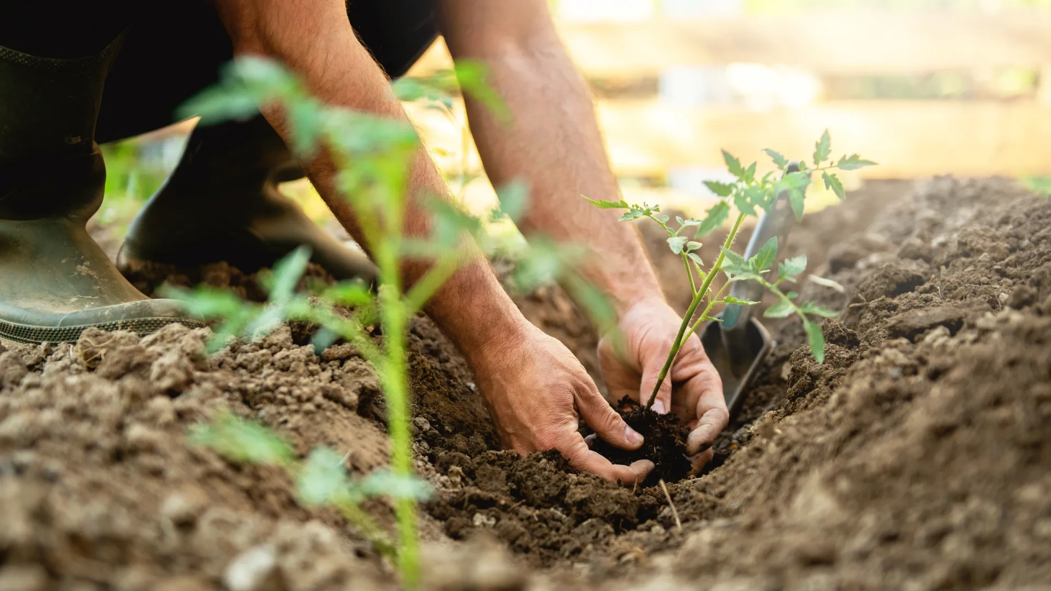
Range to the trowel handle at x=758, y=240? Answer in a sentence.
The depth is 1007 mm.

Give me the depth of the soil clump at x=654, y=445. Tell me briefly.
848 mm or so.

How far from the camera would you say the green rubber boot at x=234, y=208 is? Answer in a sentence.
I'd estimate 1126 mm.

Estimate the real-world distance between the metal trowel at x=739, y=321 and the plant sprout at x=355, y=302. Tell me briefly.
Close to 498 mm.

